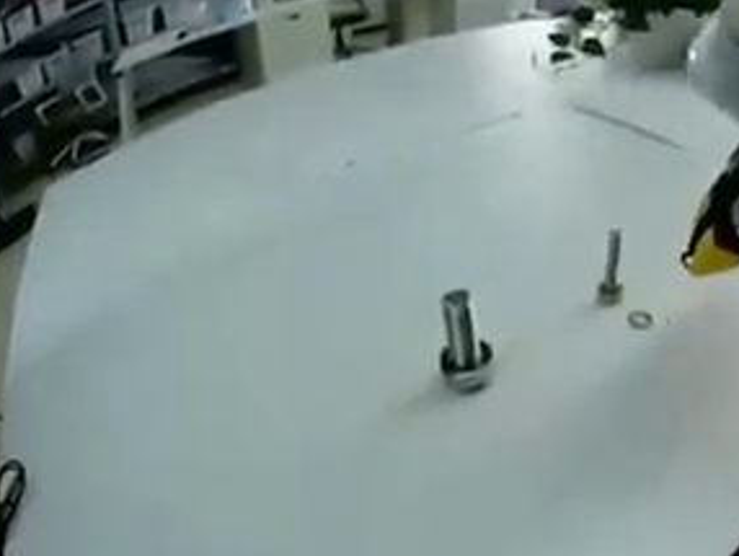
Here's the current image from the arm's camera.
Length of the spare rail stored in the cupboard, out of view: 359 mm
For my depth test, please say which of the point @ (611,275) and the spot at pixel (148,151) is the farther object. the spot at pixel (148,151)
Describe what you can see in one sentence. Two metal bolts stand upright on a large white table beside a small ring, with a plant at the far edge and cluttered shelves in the background.
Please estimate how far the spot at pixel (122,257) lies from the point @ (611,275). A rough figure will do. roughly 57 centimetres
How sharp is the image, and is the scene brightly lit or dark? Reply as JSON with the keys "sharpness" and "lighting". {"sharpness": "blurry", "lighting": "bright"}
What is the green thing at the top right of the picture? It is a leafy plant.
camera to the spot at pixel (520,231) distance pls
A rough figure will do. roughly 50 centimetres
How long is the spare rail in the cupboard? The spare rail is 359 mm long.
